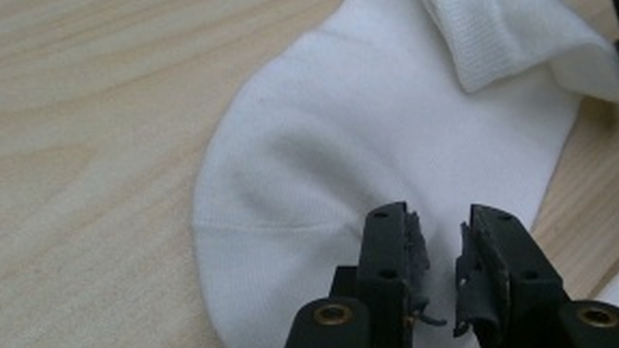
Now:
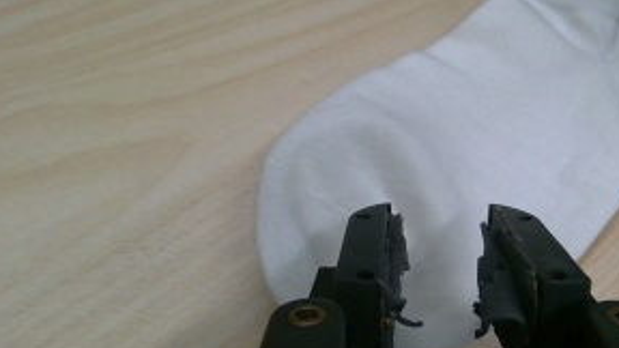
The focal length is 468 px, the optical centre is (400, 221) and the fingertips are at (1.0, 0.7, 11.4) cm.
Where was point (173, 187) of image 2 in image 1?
[74, 200]
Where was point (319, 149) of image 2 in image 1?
[244, 147]
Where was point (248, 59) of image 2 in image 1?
[162, 52]
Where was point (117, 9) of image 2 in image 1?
[13, 5]
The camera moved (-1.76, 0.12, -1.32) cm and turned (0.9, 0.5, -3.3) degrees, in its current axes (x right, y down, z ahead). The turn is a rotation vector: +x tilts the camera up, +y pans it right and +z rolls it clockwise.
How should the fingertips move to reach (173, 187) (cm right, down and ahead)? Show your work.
Match in image 1: (74, 200)
Lens distortion: small
With the camera's turn undone = (74, 200) rotated by (-0.9, -0.5, 3.3) degrees = (70, 188)
Parallax in x = 70 − 173 = -103 px
Pixels from centre = 70 − 400 = -330 px
Depth = (focal length × move right − pixels from centre × move ahead) ÷ parallax = (468 × (-1.76) − (-330) × (-1.32)) ÷ (-103) = (-823.68 − 435.6) ÷ (-103) = -1259.28 ÷ (-103) = 12.2 cm
Right of the camera = (x − centre x) × depth ÷ focal length = (173 − 400) × 12.2 ÷ 468 = -5.9 cm
Down from the camera = (y − centre y) × depth ÷ focal length = (187 − 221) × 12.2 ÷ 468 = -0.9 cm
From the fingertips = (right, down, depth) − fingertips = (-5.9, -0.9, 12.2) − (1.0, 0.7, 11.4) = (-6.9, -1.6, 0.8) cm
Is that point where the fingertips would close? no
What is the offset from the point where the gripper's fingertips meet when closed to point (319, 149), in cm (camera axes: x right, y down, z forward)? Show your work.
Match in image 1: (244, 147)
Lens distortion: small
With the camera's turn undone = (244, 147) rotated by (-0.9, -0.5, 3.3) degrees = (244, 145)
Parallax in x = 244 − 319 = -75 px
Pixels from centre = 244 − 400 = -156 px
Depth = (focal length × move right − pixels from centre × move ahead) ÷ parallax = (468 × (-1.76) − (-156) × (-1.32)) ÷ (-75) = (-823.68 − 205.92) ÷ (-75) = -1029.6 ÷ (-75) = 13.7 cm
Right of the camera = (x − centre x) × depth ÷ focal length = (319 − 400) × 13.7 ÷ 468 = -2.4 cm
Down from the camera = (y − centre y) × depth ÷ focal length = (149 − 221) × 13.7 ÷ 468 = -2.1 cm
From the fingertips = (right, down, depth) − fingertips = (-2.4, -2.1, 13.7) − (1.0, 0.7, 11.4) = (-3.4, -2.8, 2.3) cm
Is that point where the fingertips would close? no
